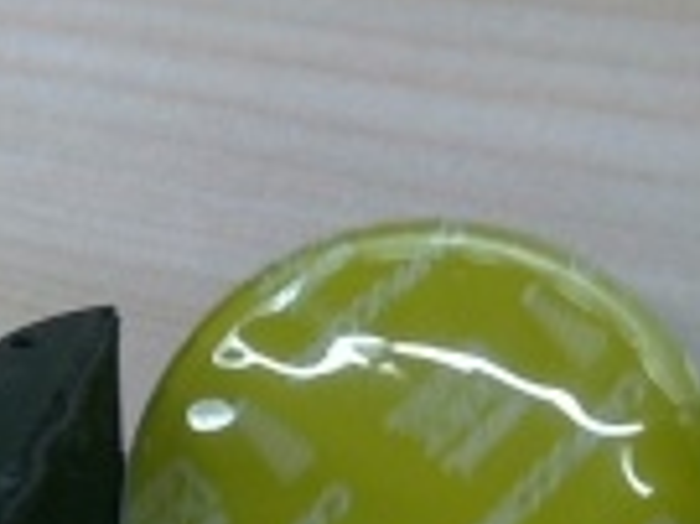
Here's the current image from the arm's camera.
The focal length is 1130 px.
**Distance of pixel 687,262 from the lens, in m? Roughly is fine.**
0.14

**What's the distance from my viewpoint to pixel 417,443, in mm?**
85

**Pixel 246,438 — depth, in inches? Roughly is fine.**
3

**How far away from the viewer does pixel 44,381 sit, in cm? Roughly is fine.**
8

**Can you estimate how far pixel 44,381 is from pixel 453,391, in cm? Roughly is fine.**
3

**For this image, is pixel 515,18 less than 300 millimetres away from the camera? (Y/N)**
Y

